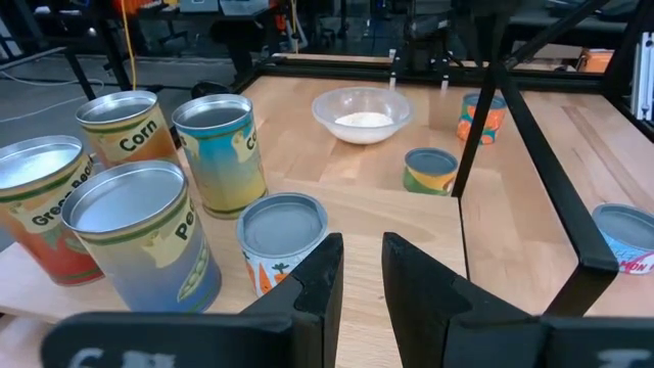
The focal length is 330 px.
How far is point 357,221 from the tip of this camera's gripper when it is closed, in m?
0.203

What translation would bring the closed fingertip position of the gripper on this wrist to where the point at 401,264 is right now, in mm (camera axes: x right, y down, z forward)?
(8, 0, -26)

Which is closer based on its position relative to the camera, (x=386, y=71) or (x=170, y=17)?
(x=386, y=71)

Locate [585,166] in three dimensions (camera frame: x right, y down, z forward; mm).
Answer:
(349, -29, 448)

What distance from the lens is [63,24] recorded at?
224.4 cm

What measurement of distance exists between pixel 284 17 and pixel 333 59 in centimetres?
174.2

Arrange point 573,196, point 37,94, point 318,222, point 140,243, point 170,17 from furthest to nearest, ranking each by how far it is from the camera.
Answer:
point 37,94 > point 170,17 > point 318,222 > point 140,243 > point 573,196

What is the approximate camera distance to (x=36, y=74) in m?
3.448

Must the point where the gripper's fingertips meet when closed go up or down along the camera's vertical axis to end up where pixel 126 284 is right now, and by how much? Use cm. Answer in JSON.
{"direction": "down", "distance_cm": 3.9}

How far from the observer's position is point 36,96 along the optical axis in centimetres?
295.4

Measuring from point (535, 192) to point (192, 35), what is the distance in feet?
13.141

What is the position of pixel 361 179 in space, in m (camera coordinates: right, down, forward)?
(0.041, -0.011, 0.439)

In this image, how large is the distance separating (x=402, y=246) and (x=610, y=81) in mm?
767

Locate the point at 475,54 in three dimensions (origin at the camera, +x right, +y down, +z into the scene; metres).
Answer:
(0.202, -0.184, 0.456)

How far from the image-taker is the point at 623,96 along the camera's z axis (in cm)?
61.6

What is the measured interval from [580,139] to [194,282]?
57.0cm

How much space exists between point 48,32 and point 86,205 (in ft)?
10.211

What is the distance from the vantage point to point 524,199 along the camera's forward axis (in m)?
0.395

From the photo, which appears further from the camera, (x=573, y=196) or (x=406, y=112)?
(x=406, y=112)

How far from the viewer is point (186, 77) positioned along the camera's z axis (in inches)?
131.77

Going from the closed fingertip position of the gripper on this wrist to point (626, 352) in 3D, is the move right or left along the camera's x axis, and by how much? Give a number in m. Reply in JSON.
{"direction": "right", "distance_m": 0.022}

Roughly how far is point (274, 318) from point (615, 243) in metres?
0.379

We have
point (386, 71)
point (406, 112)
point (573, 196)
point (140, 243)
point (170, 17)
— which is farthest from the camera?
point (170, 17)

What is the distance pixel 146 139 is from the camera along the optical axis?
0.296 metres

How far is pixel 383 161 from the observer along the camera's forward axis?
1.552 ft

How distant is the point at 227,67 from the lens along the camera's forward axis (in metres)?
3.536

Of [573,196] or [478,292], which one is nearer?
[478,292]
